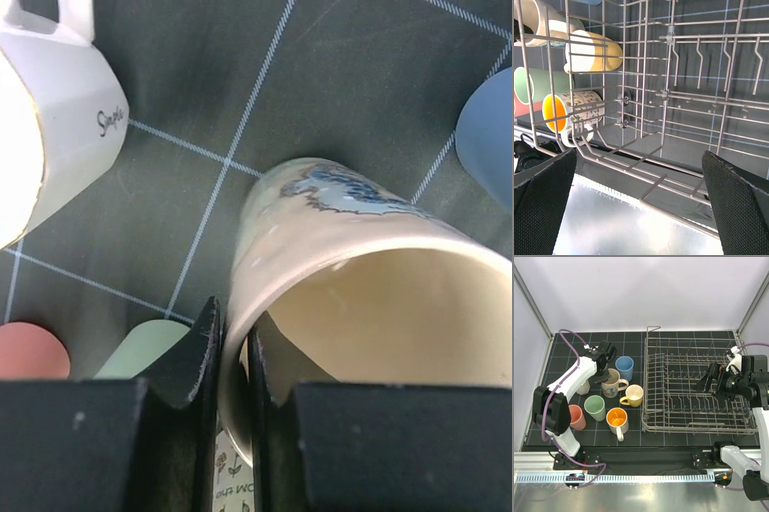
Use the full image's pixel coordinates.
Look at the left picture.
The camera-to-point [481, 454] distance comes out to 31 mm.
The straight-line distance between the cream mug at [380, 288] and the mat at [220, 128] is 117 mm.
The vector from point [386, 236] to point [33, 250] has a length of 233 mm.
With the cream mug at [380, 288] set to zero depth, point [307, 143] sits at 34 mm.
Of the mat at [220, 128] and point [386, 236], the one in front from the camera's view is point [386, 236].
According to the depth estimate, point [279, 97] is 218 mm from the camera.
